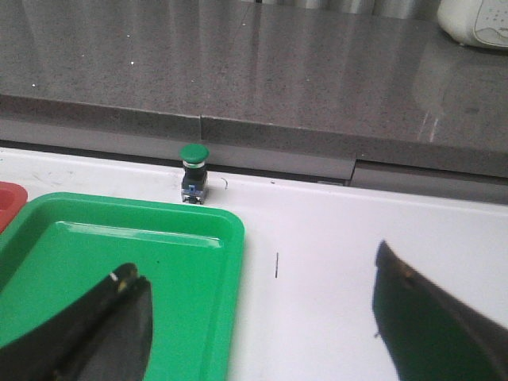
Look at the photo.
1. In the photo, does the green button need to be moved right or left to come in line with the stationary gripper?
Right
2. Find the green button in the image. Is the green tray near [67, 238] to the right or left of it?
Left
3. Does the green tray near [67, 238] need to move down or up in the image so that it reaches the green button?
Up
